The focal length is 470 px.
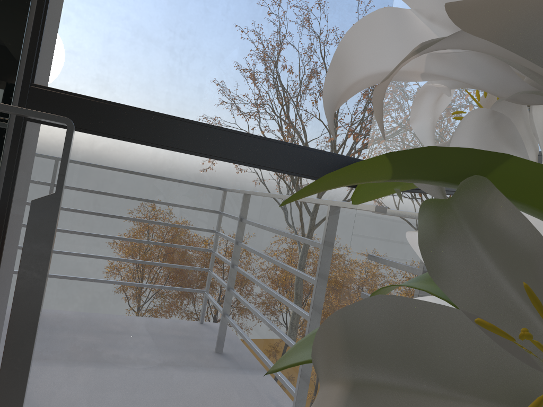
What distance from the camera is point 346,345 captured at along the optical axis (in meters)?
0.21

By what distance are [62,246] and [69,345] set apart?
2877 millimetres

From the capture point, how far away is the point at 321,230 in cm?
417

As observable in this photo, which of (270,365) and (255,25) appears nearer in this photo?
(255,25)

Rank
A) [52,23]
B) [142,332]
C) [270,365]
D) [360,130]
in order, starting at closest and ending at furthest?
[52,23] → [270,365] → [142,332] → [360,130]

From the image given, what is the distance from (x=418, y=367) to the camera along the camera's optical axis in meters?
0.20

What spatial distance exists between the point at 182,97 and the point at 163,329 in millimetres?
4234

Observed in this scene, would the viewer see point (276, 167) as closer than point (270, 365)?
Yes

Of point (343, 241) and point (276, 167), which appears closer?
point (276, 167)

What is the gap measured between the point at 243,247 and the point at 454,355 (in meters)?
6.82

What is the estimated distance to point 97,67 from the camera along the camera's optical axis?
3.41 metres

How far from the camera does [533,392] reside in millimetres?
196

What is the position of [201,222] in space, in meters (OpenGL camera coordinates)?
(-0.56, -0.19, -3.77)

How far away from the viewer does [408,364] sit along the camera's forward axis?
0.20 m

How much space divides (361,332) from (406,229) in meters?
3.64

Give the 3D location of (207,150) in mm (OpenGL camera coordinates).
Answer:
(-178, 134, -1310)

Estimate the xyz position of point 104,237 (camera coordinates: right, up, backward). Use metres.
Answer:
(-2.39, -0.55, -6.70)

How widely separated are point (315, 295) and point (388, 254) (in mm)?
2817

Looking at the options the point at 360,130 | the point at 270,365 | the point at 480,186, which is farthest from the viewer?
the point at 360,130

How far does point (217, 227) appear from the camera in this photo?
7.55 metres

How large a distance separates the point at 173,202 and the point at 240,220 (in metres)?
3.40

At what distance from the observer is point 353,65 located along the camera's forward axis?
0.28 m

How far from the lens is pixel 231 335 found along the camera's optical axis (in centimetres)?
683
